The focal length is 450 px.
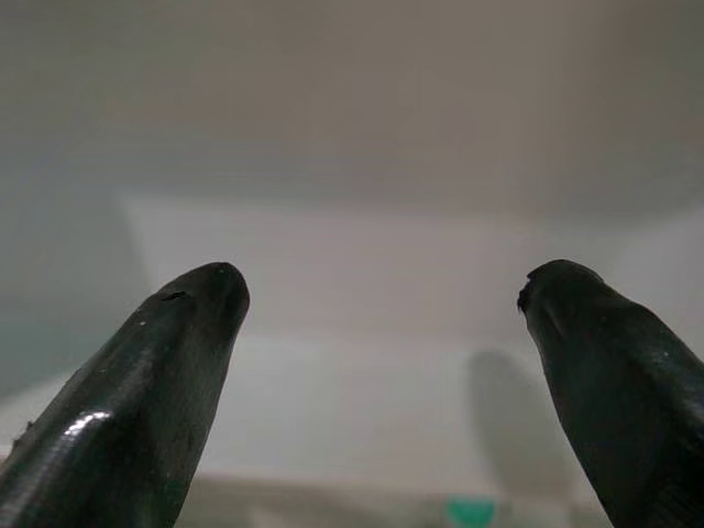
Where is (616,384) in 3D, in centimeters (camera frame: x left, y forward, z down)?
(-4.0, 6.6, 1.9)

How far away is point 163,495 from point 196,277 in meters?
0.04

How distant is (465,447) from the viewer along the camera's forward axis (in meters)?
0.15

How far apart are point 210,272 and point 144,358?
0.093 feet

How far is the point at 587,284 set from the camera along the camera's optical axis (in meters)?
0.08

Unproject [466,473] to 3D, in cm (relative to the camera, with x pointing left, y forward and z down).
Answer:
(-3.9, 14.9, 7.2)

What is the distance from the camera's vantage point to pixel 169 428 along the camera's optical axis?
0.06 metres

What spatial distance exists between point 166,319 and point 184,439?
0.75 inches

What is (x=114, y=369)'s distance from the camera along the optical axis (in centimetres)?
5.9

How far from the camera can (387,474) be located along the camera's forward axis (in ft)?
0.50

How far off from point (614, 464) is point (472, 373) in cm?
9.8

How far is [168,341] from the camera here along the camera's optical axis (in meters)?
0.06

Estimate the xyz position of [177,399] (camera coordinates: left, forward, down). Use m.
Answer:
(0.026, 0.065, 0.021)

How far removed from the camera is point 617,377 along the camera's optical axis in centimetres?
6.6

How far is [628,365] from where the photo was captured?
0.06 m

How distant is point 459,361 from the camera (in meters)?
0.17

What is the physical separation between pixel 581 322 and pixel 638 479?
0.081 ft
